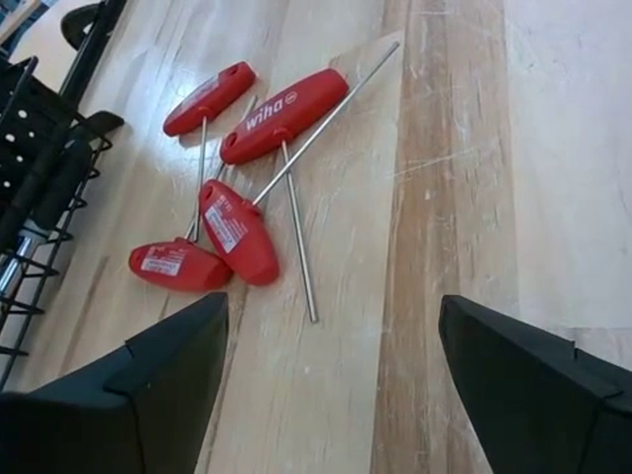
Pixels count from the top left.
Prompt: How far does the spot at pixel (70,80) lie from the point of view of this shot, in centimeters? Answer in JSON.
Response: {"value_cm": 47.7}

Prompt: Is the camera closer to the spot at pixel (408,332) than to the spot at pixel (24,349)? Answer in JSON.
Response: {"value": true}

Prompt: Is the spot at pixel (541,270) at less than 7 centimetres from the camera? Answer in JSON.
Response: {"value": false}

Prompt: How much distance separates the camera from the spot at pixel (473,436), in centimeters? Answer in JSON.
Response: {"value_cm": 12.1}

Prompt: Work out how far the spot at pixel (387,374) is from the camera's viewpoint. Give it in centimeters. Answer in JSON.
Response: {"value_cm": 14.2}

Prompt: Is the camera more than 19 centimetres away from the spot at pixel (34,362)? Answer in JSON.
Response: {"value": true}

